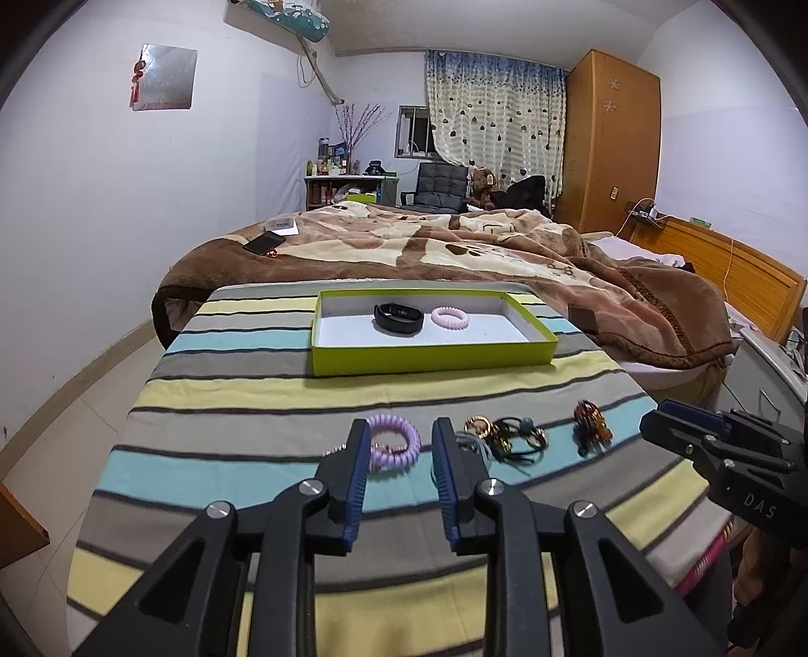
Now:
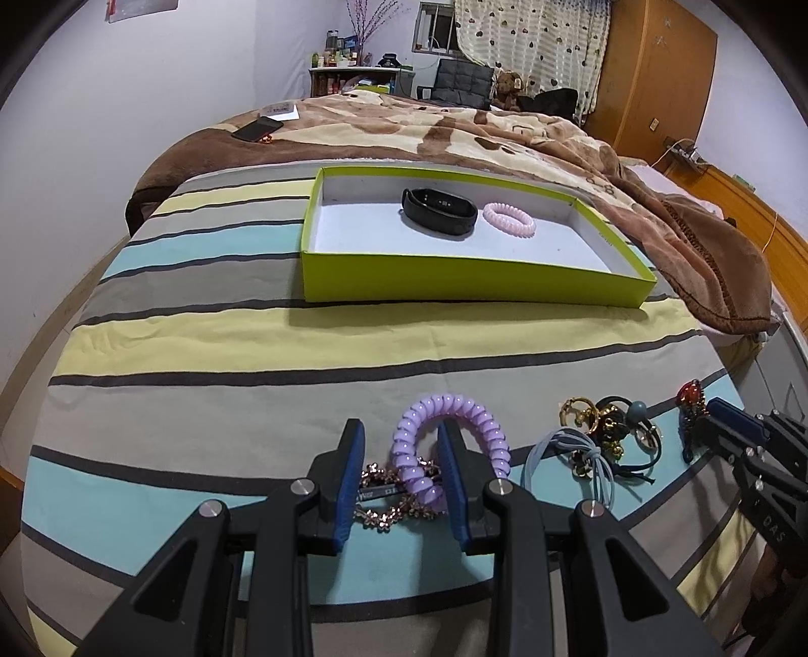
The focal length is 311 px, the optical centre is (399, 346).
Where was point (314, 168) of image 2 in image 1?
[314, 287]
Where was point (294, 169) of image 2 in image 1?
[299, 288]
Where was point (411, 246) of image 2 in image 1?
[379, 342]
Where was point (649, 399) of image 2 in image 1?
[542, 418]
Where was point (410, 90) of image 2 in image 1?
[395, 196]
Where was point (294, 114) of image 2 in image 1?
[294, 229]
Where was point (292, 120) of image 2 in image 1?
[293, 235]
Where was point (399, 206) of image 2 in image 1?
[372, 316]
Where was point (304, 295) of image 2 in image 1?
[313, 372]
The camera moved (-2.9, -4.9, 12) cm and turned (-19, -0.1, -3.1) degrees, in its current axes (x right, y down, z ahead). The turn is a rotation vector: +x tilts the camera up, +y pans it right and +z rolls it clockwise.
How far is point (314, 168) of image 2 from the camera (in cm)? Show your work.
In image 1: (314, 287)
Lens distortion: too large to triangulate
Depth ≈ 31.6 cm
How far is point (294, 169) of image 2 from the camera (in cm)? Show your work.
In image 1: (299, 288)
Lens distortion: too large to triangulate
Depth ≈ 31.1 cm
